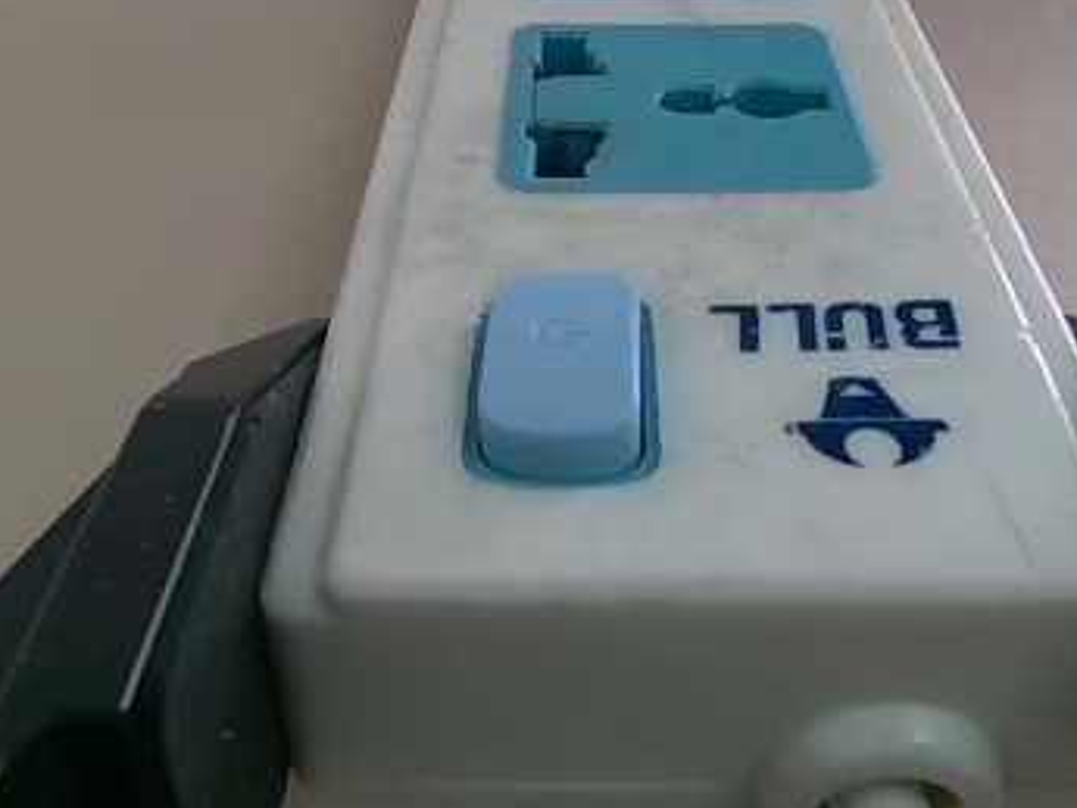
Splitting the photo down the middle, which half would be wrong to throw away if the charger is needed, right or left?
right

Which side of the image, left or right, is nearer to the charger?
right

